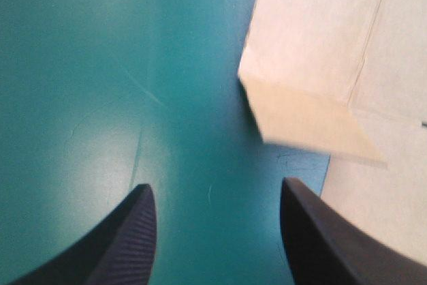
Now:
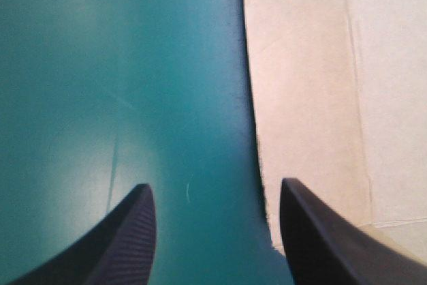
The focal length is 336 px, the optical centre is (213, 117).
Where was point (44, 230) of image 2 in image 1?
[63, 216]
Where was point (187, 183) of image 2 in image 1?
[208, 185]
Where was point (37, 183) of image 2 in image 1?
[59, 169]
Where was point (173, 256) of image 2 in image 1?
[188, 255]
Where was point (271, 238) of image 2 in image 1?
hidden
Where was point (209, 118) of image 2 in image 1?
[237, 121]
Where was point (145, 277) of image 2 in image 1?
on the gripper
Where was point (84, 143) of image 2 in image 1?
[108, 133]
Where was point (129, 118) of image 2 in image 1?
[155, 112]
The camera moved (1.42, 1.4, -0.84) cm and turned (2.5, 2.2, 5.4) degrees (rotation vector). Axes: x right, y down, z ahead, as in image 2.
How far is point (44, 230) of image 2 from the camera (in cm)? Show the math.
Same point in image 1: (63, 216)
Lens distortion: small
Without the rotation = (63, 216) rotated by (-2.5, -2.2, -5.4) degrees = (56, 249)
Disparity in y = 249 - 230 = 19 px
Pixels from centre = 249 - 117 = 132 px
Depth = (focal length * move down - pixels from centre * move ahead) / disparity = (336 * 1.4 - 132 * (-0.84)) / 19 = (470.4 - (-110.88)) / 19 = 581.28 / 19 = 30.6 cm
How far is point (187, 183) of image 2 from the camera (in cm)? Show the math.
Same point in image 1: (208, 185)
Lens distortion: small
Without the rotation = (208, 185) rotated by (-2.5, -2.2, -5.4) degrees = (202, 201)
Disparity in y = 201 - 183 = 18 px
Pixels from centre = 201 - 117 = 84 px
Depth = (focal length * move down - pixels from centre * move ahead) / disparity = (336 * 1.4 - 84 * (-0.84)) / 18 = (470.4 - (-70.56)) / 18 = 540.96 / 18 = 30.1 cm
